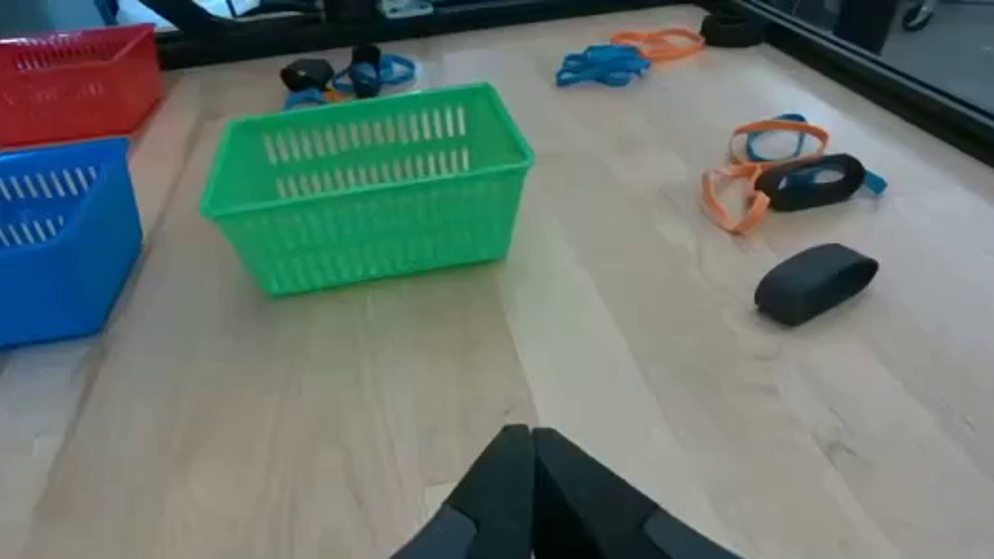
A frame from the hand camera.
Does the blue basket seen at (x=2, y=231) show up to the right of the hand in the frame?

no

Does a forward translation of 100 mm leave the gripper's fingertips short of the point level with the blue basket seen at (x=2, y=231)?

yes

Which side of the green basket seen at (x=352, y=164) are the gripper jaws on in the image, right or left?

right

